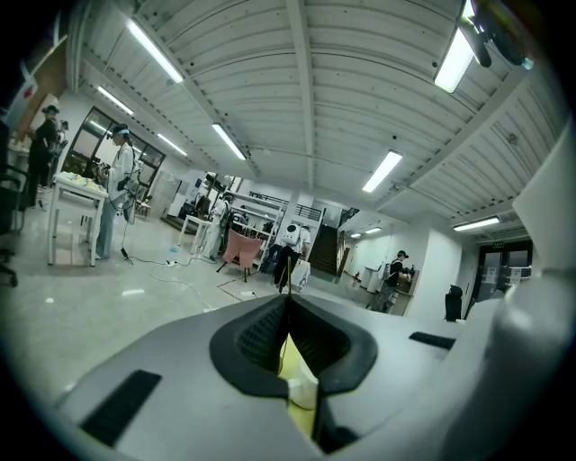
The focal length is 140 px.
The picture puts point (357,188) at a depth of 11.5 ft.
Of point (340,184) and point (355,212), the one with the larger depth is point (355,212).
Point (360,165) is at a depth of 8.4 ft.
Between point (346,161) and point (346,276), the one that lies farther from the camera is point (346,276).
The distance between the lens and point (179,131) is 9.5 ft.
In the real scene, point (357,188) and point (346,161) are separated by 3.8 ft, point to point.
